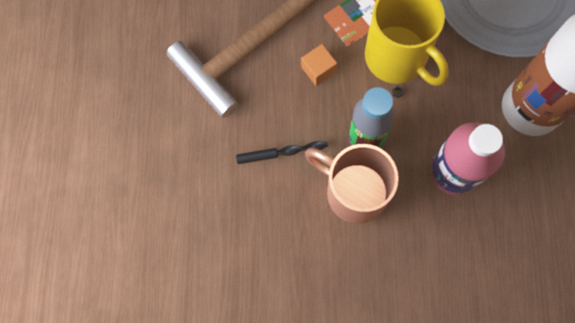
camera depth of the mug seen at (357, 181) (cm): 74.6
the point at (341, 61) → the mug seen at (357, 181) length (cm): 16.0
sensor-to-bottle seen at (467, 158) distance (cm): 63.0
